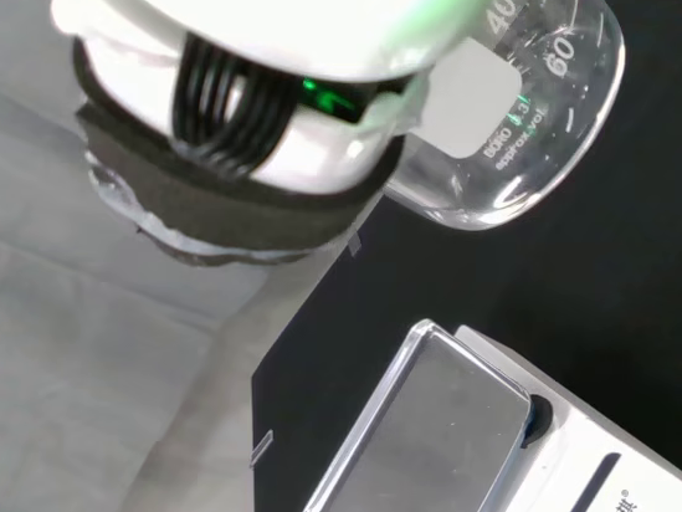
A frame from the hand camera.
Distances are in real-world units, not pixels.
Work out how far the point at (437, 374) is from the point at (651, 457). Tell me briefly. About 15.9 centimetres.
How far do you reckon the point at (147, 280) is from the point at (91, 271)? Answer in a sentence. That's roughly 8.0 centimetres.
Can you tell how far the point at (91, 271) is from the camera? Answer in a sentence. It's 114.5 centimetres away.
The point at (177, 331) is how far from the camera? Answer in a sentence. I'd say 121.3 centimetres.
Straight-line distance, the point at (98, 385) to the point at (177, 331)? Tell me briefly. ~15.3 centimetres
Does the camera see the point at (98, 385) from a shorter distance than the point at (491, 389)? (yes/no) No
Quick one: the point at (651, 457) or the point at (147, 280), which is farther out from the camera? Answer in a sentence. The point at (147, 280) is more distant.
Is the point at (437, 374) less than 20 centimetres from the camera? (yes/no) No
